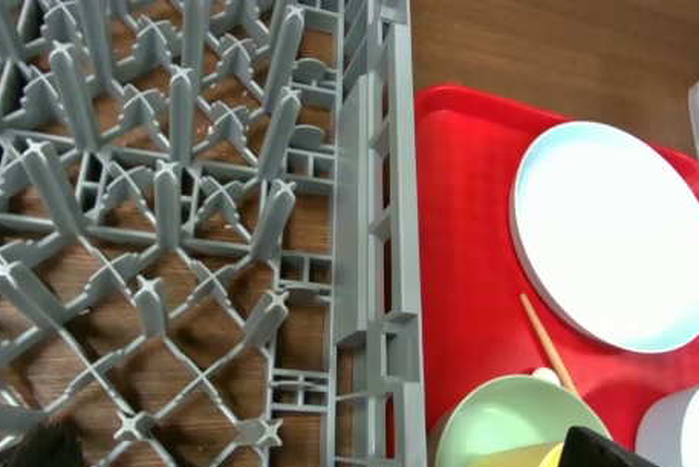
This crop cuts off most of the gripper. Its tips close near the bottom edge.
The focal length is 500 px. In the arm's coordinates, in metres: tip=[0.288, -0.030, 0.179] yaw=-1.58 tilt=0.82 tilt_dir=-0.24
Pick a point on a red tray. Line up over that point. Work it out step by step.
Red tray: at (477, 129)
Where the gripper would land: (233, 450)
Error right in the image ≈ 0.173 m
Error up in the image ≈ 0.238 m
Image right, in the arm's axes = (cos(yaw), sin(yaw)) = (cos(-1.58), sin(-1.58)) = (-0.009, -1.000)
Image up, in the arm's axes = (-sin(yaw), cos(yaw)) = (1.000, -0.009)
Move = error right * image right + error up * image up = 0.173 * (-0.009, -1.000) + 0.238 * (1.000, -0.009) = (0.236, -0.175) m
Target = tip + move = (0.288, -0.030) + (0.236, -0.175) = (0.524, -0.205) m
Length of the move = sqrt(0.236^2 + (-0.175)^2) = 0.294 m
Already lined up (within 0.02 m)? 0.294 >= 0.02, so no
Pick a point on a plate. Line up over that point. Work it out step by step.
Plate: at (611, 228)
Where the gripper would land: (233, 450)
Error right in the image ≈ 0.282 m
Error up in the image ≈ 0.167 m
Image right, in the arm's axes = (cos(yaw), sin(yaw)) = (cos(-1.58), sin(-1.58)) = (-0.009, -1.000)
Image up, in the arm's axes = (-sin(yaw), cos(yaw)) = (1.000, -0.009)
Move = error right * image right + error up * image up = 0.282 * (-0.009, -1.000) + 0.167 * (1.000, -0.009) = (0.164, -0.284) m
Target = tip + move = (0.288, -0.030) + (0.164, -0.284) = (0.452, -0.314) m
Length of the move = sqrt(0.164^2 + (-0.284)^2) = 0.328 m
Already lined up (within 0.02 m)? 0.328 >= 0.02, so no
